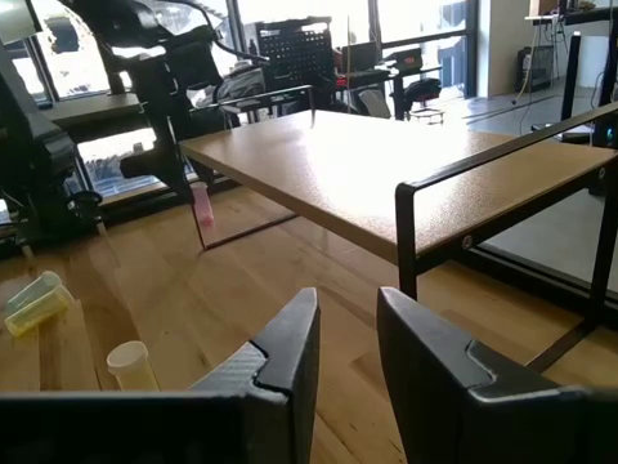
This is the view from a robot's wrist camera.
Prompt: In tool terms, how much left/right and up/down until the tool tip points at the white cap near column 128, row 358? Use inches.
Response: Needs 5.5 inches to the left and 5.0 inches down to point at the white cap near column 128, row 358.

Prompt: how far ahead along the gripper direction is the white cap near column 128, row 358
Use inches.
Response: About 5.6 inches, forward only.

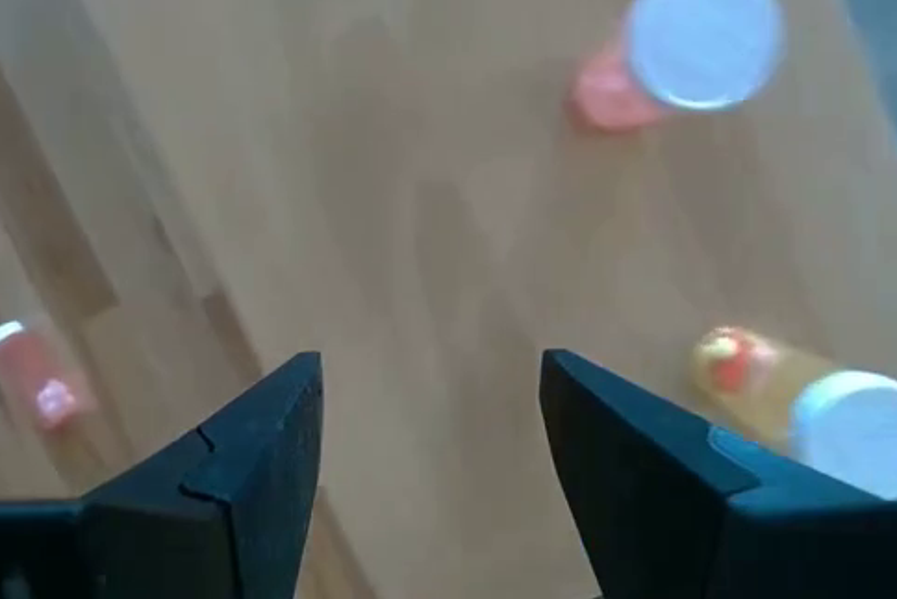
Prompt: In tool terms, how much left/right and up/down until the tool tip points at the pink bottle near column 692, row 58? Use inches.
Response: Needs 1.9 inches to the right and 2.1 inches up to point at the pink bottle near column 692, row 58.

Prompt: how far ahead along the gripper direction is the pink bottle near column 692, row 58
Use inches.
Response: About 1.0 inches, forward only.

